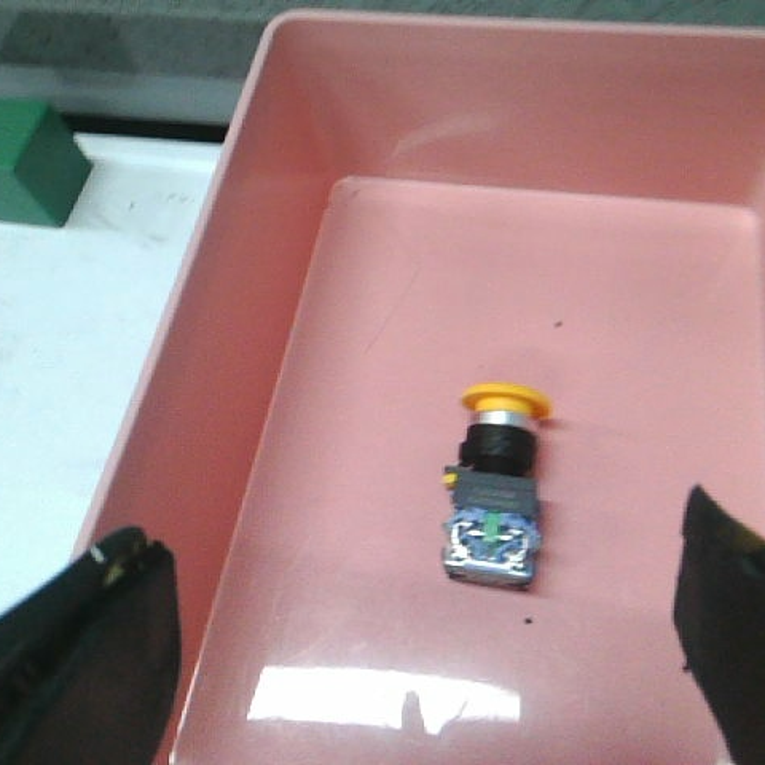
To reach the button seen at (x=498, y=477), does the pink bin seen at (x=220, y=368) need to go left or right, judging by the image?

right

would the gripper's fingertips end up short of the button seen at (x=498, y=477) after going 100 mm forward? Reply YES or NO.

YES

